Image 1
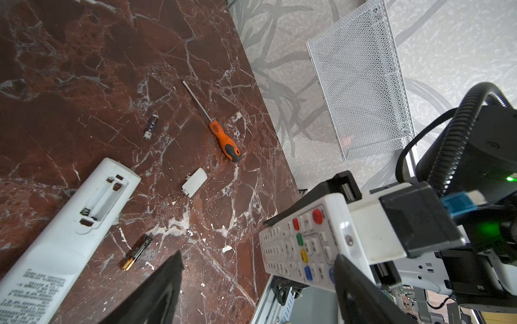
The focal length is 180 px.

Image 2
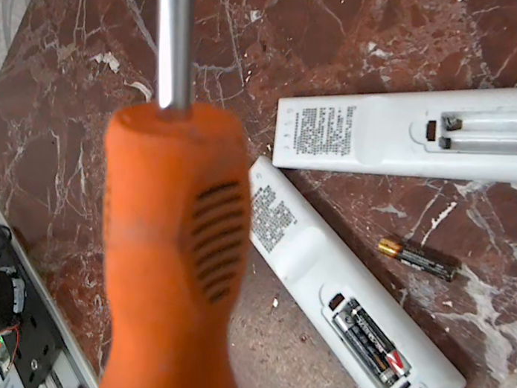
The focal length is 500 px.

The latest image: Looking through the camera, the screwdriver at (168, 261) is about 6 cm away.
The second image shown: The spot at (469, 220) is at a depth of 33 cm.
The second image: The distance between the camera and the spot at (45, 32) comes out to 60 cm.
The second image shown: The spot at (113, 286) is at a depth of 7 cm.
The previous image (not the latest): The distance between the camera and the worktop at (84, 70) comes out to 24 cm.
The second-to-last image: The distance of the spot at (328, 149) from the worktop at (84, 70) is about 67 cm.
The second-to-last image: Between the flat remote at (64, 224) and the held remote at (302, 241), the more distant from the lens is the flat remote.
